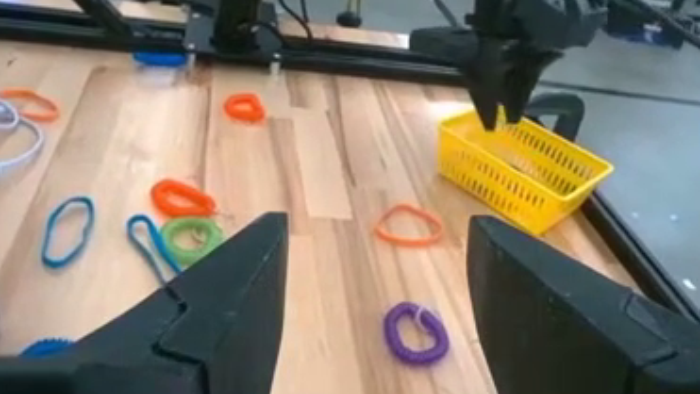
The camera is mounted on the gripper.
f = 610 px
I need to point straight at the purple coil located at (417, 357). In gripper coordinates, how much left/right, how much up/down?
Right 50 mm, down 241 mm
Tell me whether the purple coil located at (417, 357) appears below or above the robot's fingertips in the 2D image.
Below
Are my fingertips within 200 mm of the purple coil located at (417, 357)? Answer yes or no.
No
